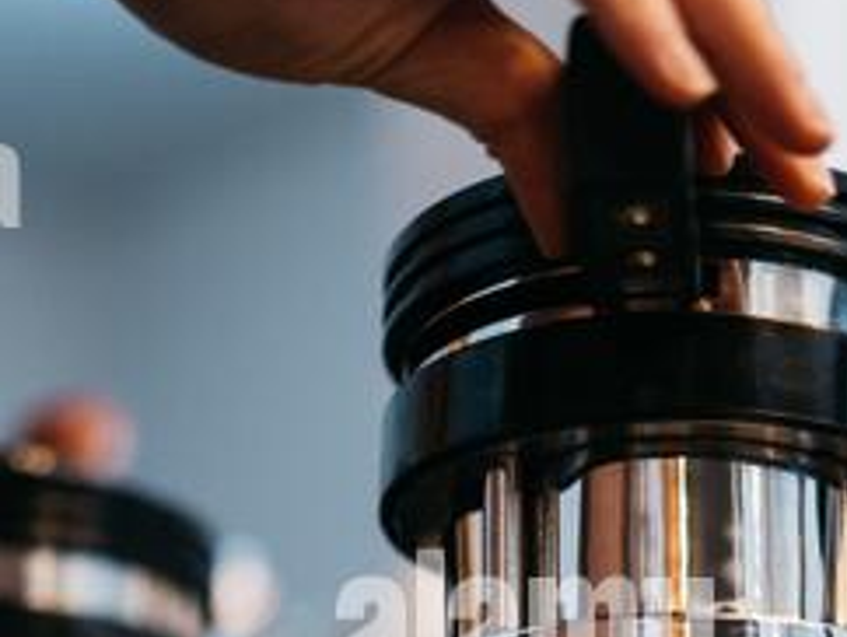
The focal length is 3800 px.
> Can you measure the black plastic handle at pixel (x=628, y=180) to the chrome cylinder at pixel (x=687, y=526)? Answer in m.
0.051 m
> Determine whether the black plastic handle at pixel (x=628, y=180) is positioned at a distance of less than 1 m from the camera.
Yes
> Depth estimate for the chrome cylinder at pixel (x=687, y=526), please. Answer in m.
0.545 m
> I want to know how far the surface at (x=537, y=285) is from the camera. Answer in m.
0.555 m
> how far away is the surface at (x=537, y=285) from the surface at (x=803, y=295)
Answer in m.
0.039 m
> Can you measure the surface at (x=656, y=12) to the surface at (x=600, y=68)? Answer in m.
0.016 m
